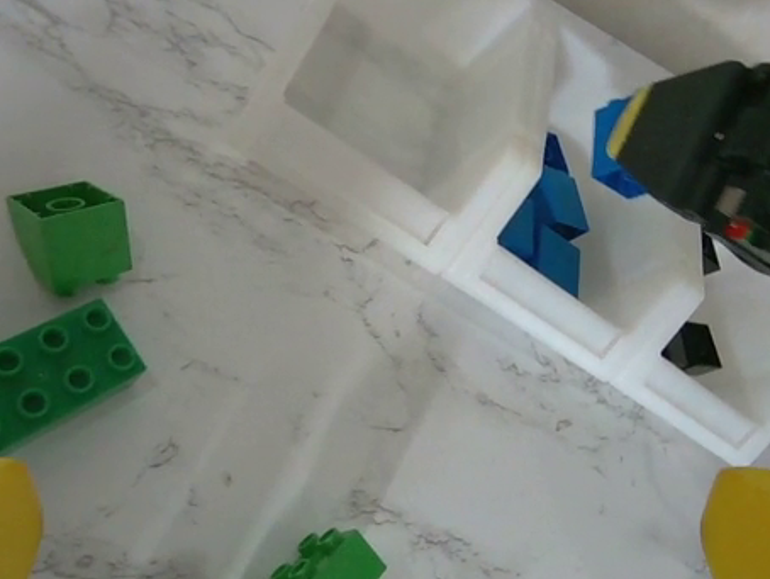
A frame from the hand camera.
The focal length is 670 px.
Is the width of the small green block located at <70, 226> too great for fingers that open to 0.078 m? True or false? Answer: False
To be centred horizontally in the shot, must the small green block located at <70, 226> move to the right or to the left? Answer: Right
